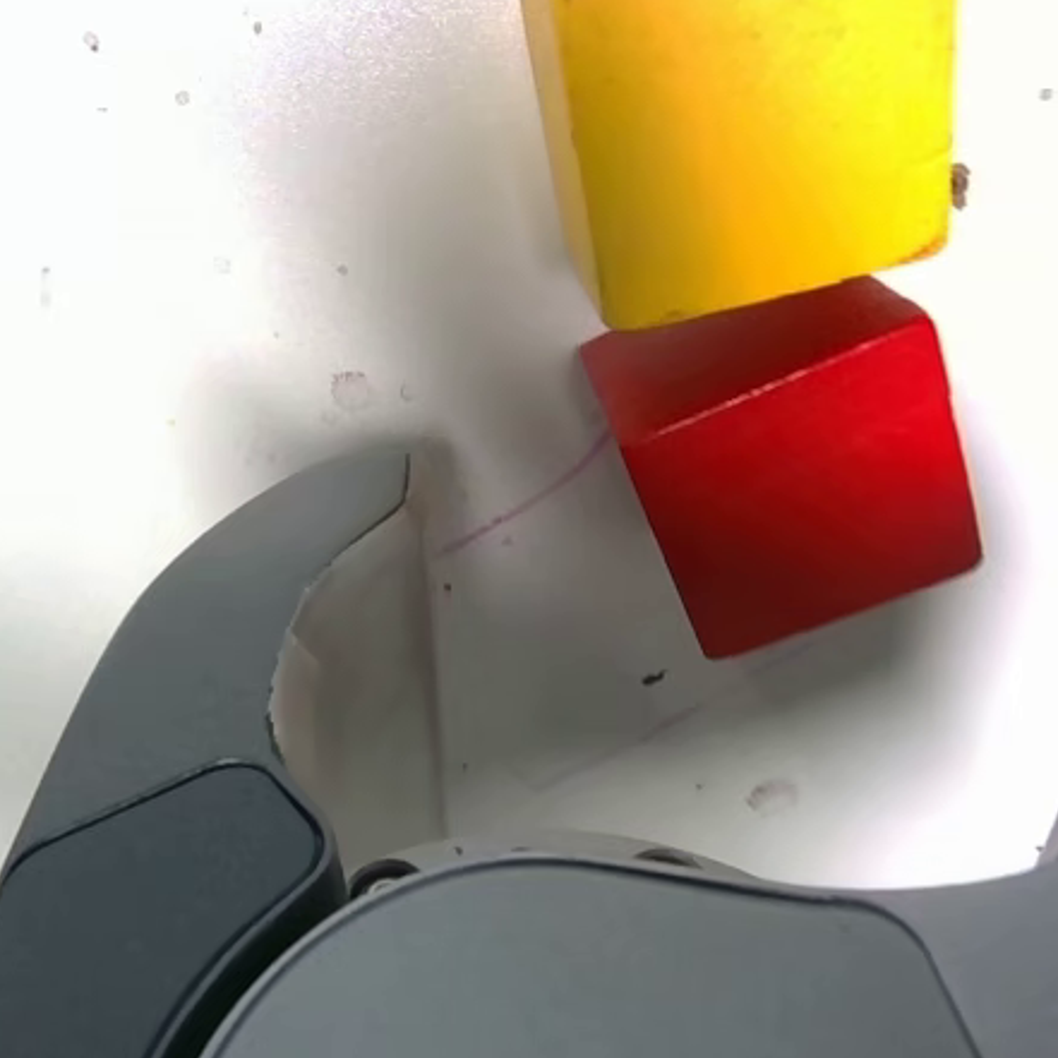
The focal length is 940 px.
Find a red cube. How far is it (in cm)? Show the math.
Location: (785, 466)
Edge pixels: (642, 505), (947, 398)
Size in pixels = sqrt((947 - 642)^2 + (505 - 398)^2) = 323 px
Physical size ≈ 4.0 cm
Distance from the camera = focal length * physical size / size in pixels = 940 * 4.0 / 323 = 11.6 cm
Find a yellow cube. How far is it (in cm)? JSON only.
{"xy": [749, 130], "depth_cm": 10.0}
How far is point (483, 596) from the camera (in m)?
0.181
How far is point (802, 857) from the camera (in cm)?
21.7
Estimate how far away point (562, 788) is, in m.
0.207
